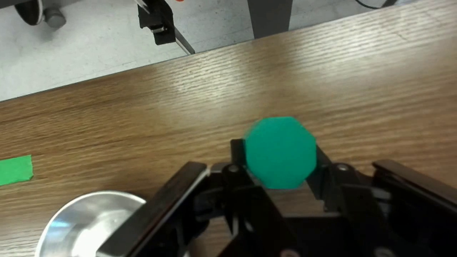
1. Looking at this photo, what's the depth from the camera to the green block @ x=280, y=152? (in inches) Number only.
5.4
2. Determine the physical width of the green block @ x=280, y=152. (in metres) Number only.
0.037
